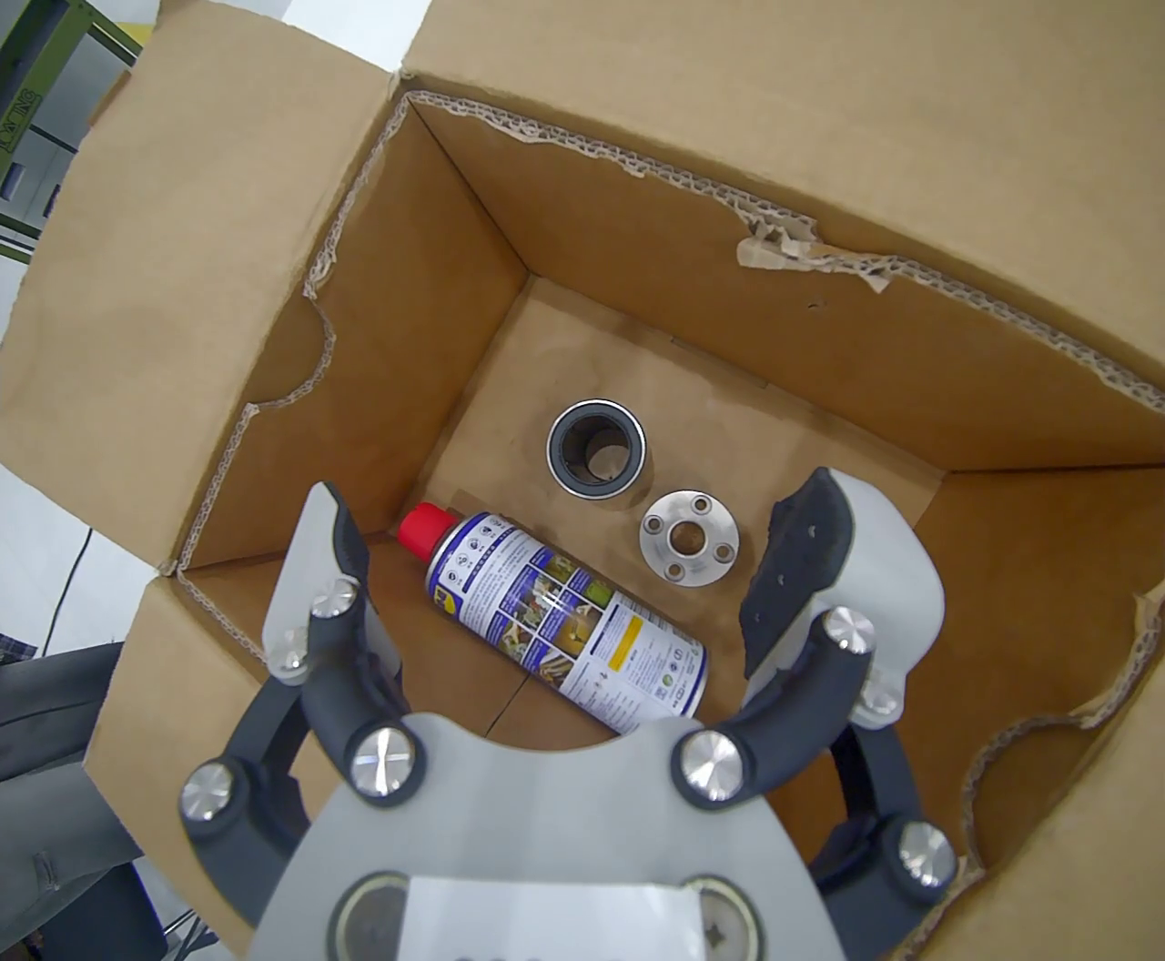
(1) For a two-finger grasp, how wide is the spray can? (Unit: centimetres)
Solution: 6.2 centimeters
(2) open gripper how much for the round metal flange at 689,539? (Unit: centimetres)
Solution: 5.6 centimeters
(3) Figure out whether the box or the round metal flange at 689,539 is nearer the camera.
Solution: the box
